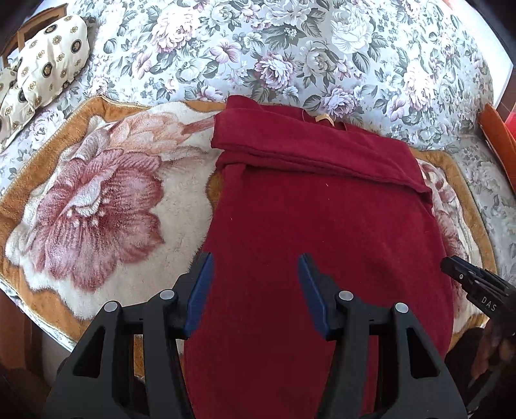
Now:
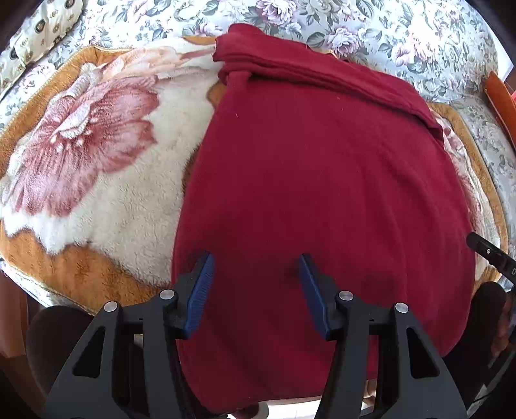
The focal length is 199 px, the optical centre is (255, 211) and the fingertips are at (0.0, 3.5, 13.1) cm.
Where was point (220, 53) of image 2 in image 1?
[217, 140]
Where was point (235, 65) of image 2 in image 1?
[231, 158]
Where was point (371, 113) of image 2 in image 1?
[358, 196]
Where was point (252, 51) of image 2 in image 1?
[246, 138]
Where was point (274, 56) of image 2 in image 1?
[268, 143]
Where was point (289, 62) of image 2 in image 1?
[282, 148]
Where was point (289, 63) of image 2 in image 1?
[282, 150]
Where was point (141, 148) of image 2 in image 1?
[152, 246]
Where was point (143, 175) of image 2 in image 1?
[155, 272]
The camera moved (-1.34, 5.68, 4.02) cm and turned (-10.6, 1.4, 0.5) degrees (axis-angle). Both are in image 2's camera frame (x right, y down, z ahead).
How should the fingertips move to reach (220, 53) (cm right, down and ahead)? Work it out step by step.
Match in image 1: (217, 140)
Lens distortion: too large to triangulate
Estimated depth ~ 18.4 cm
Right of the camera ~ -4.3 cm
Down from the camera ~ -19.4 cm
From the fingertips = (right, down, depth) - fingertips = (-4.3, -19.4, 18.4) - (0.0, 3.5, 13.1) = (-4.3, -22.9, 5.3) cm
Between the fingers? no
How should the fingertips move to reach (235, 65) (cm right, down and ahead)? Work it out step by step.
Match in image 1: (231, 158)
Lens distortion: too large to triangulate
Estimated depth ~ 18.3 cm
Right of the camera ~ -2.3 cm
Down from the camera ~ -16.7 cm
From the fingertips = (right, down, depth) - fingertips = (-2.3, -16.7, 18.3) - (0.0, 3.5, 13.1) = (-2.3, -20.2, 5.2) cm
Between the fingers? no
